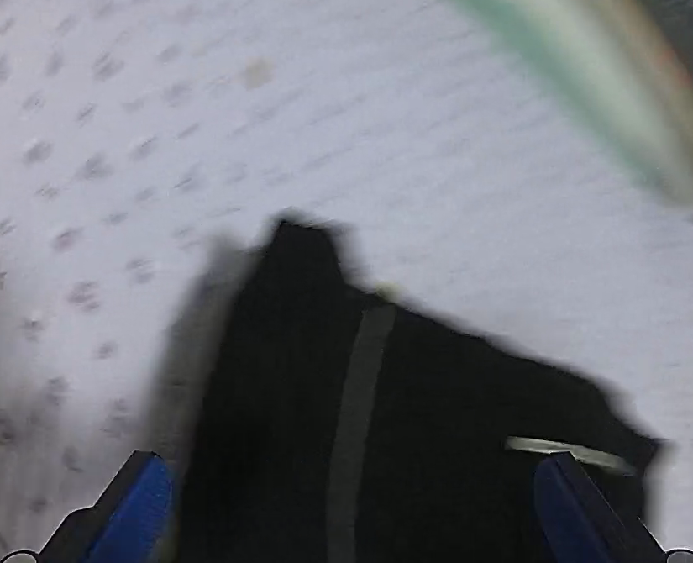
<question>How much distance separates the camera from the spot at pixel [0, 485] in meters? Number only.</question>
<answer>0.191</answer>
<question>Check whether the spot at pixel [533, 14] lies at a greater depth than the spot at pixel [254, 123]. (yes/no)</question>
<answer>yes</answer>
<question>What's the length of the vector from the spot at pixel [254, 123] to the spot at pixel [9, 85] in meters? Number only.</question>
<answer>0.187</answer>
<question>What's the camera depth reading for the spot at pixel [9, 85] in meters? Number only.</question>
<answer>0.255</answer>
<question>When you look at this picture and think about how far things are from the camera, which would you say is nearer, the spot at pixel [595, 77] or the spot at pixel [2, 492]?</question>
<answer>spot at pixel [2, 492]</answer>
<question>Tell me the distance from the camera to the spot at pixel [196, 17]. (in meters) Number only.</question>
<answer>0.373</answer>
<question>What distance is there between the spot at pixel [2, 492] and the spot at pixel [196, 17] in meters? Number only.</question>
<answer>0.365</answer>
